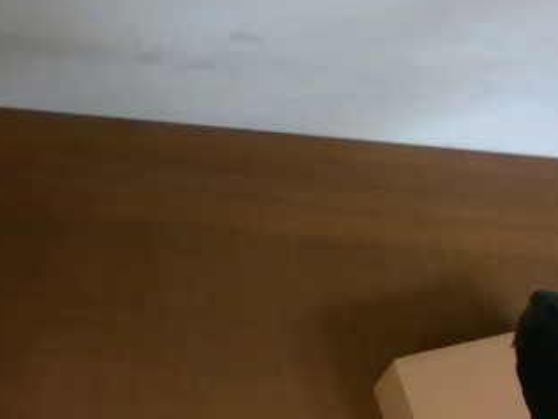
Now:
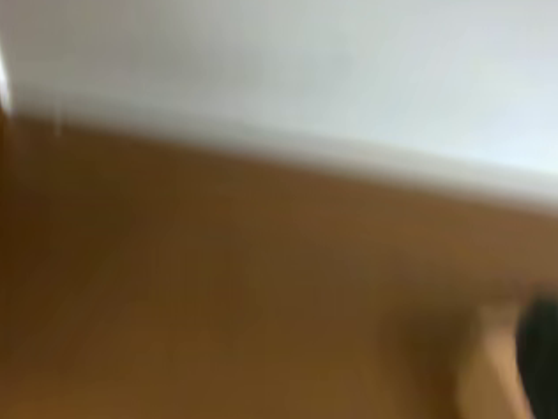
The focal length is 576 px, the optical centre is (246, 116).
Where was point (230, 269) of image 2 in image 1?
[144, 274]
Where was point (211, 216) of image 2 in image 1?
[120, 212]
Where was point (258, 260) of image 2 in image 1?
[172, 259]
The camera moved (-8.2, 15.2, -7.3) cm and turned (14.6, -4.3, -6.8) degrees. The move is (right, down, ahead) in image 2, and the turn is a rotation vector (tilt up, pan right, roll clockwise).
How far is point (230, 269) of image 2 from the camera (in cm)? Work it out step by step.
Same point in image 1: (144, 274)
Lens distortion: small
Without the rotation = (144, 274) rotated by (-14.6, 4.3, 6.8) degrees = (151, 432)
Parallax in y = 432 - 269 = 163 px
Pixels from centre = 432 - 116 = 316 px
Depth = (focal length · move down - pixels from centre · move ahead) / parallax = (576 · 15.2 - 316 · (-7.3)) / 163 = (8755.2 - (-2306.8)) / 163 = 11062 / 163 = 67.9 cm
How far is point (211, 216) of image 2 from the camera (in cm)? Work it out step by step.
Same point in image 1: (120, 212)
Lens distortion: small
Without the rotation = (120, 212) rotated by (-14.6, 4.3, 6.8) degrees = (137, 356)
Parallax in y = 356 - 216 = 140 px
Pixels from centre = 356 - 116 = 240 px
Depth = (focal length · move down - pixels from centre · move ahead) / parallax = (576 · 15.2 - 240 · (-7.3)) / 140 = (8755.2 - (-1752)) / 140 = 10507.2 / 140 = 75.1 cm
